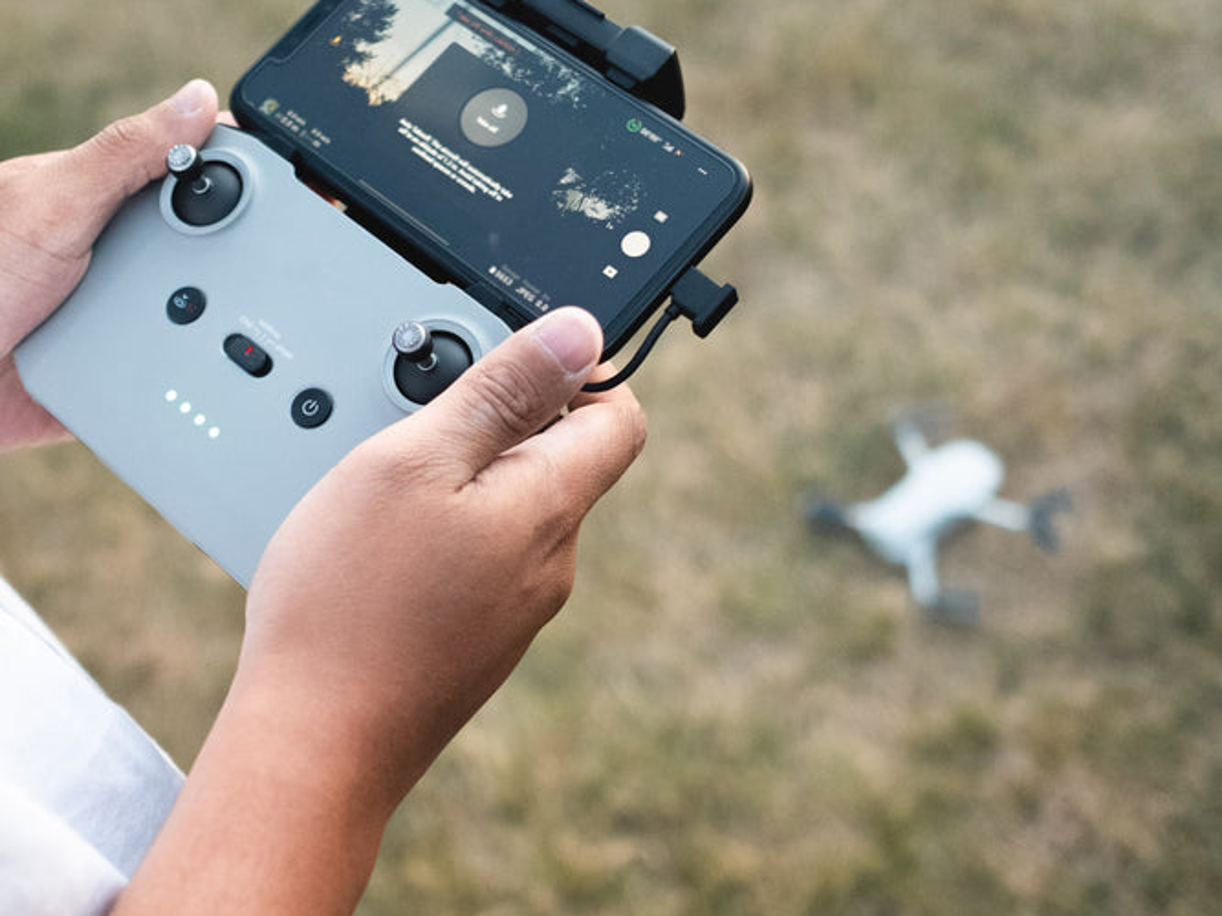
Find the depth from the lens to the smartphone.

About 18.3 inches.

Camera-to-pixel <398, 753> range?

About 14.1 inches.

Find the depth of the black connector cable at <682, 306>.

About 17.4 inches.

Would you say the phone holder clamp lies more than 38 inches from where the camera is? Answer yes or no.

No.

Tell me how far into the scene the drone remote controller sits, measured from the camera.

About 17.4 inches.

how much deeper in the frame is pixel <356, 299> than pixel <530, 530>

About 2.4 inches.

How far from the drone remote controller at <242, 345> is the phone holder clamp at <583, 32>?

About 5.5 inches.

